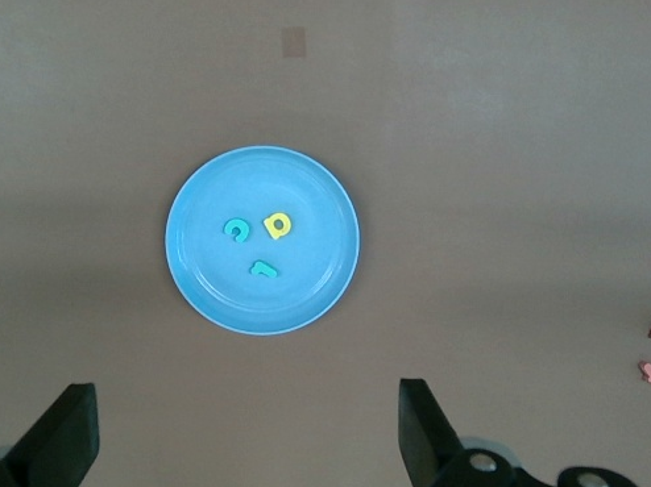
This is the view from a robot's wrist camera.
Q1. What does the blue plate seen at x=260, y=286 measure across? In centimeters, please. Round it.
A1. 20 cm

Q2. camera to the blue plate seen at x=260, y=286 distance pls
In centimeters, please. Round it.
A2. 55 cm

